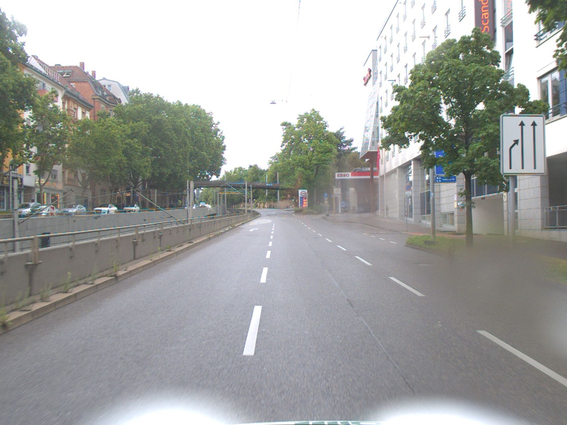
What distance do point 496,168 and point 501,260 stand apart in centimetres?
392

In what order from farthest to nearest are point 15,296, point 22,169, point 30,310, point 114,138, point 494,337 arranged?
point 114,138 → point 22,169 → point 15,296 → point 30,310 → point 494,337

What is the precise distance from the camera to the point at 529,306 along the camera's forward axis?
29.2ft

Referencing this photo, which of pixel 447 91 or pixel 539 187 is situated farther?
pixel 539 187

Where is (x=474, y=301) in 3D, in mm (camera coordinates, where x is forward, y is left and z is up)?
(9449, -3200, -1425)

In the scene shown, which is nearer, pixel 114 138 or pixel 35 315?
pixel 35 315

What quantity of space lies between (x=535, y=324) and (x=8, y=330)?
677 centimetres

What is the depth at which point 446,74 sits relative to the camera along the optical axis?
62.5 ft

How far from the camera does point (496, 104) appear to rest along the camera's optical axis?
1842cm

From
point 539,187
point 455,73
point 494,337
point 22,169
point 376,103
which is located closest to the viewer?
point 494,337

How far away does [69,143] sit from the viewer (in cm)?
7156

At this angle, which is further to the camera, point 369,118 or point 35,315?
point 369,118

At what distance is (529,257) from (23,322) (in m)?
13.5

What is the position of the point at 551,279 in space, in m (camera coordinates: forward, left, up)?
(11.79, -5.64, -1.35)

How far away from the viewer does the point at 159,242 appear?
1888 centimetres

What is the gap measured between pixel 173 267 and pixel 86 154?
6665 centimetres

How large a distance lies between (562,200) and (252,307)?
23.3 metres

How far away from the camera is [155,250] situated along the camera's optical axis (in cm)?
1809

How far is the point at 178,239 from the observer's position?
22287 mm

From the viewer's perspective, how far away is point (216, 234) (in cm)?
3100

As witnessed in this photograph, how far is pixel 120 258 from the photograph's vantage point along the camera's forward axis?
14.3 meters

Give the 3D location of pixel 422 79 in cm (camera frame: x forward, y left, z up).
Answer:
(1940, -478, 436)

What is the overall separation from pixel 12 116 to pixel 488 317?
4310 cm
